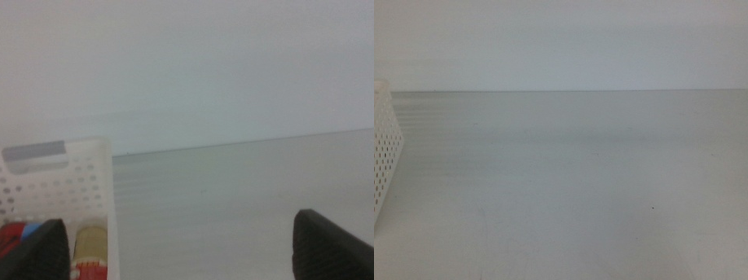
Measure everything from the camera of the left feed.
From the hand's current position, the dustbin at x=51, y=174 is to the left.
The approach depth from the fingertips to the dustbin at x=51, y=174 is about thirty-one centimetres.
